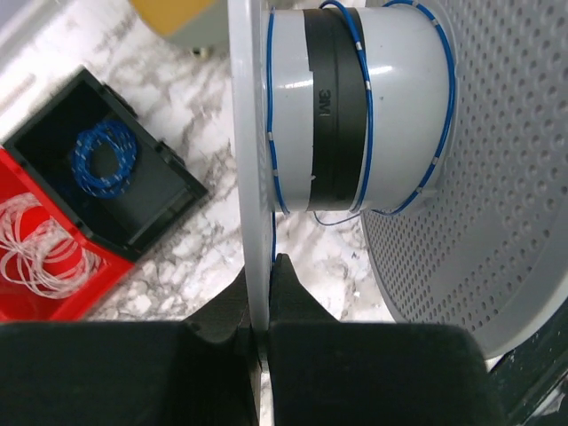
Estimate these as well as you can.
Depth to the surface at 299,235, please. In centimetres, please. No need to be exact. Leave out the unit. 43
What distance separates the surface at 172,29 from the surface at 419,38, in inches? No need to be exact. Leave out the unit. 12
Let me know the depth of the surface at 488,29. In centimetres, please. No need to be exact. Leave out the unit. 10
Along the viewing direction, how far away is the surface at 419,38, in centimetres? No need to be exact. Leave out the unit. 11
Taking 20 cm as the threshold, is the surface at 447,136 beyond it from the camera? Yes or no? No
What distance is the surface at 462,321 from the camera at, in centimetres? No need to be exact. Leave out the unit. 11
